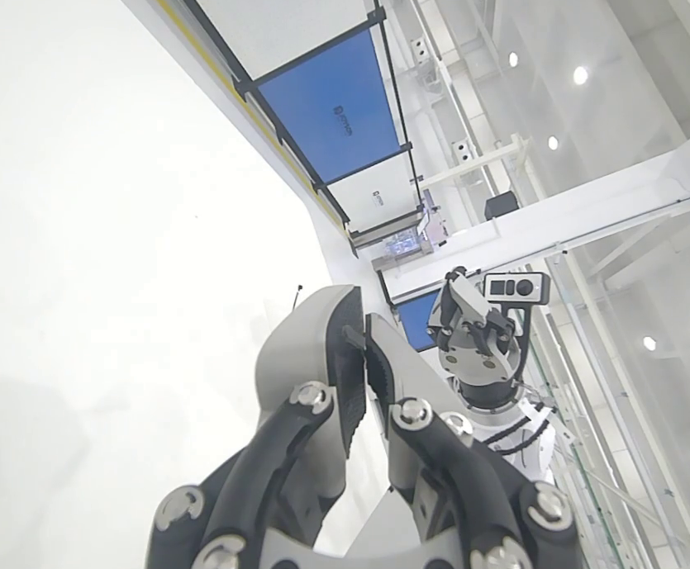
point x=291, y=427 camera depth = 0.09 m
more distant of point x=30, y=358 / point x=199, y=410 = point x=199, y=410
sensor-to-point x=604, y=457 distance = 4.57 m
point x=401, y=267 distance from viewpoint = 3.88 m
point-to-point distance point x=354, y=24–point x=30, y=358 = 2.45 m
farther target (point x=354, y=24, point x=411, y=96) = point x=411, y=96
